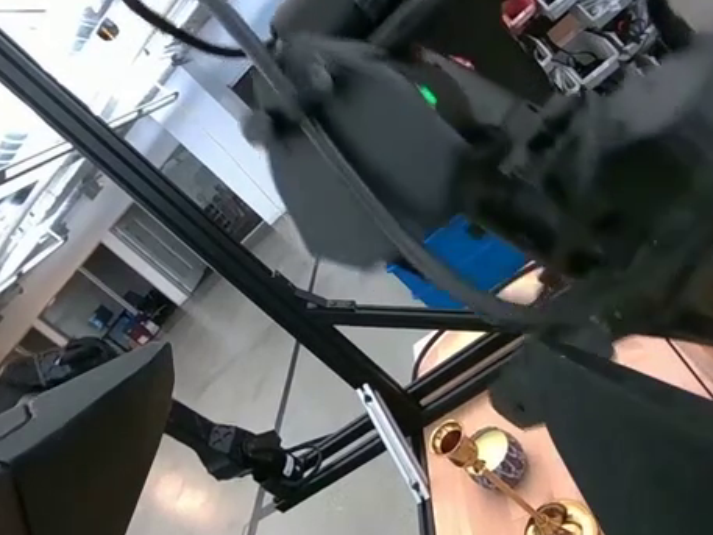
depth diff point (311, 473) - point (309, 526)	-54.6in
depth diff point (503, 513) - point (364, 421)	-9.8in
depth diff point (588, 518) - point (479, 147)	11.6in
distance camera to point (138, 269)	207.4in
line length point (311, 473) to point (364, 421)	4.5in
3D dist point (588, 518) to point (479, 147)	16.5in
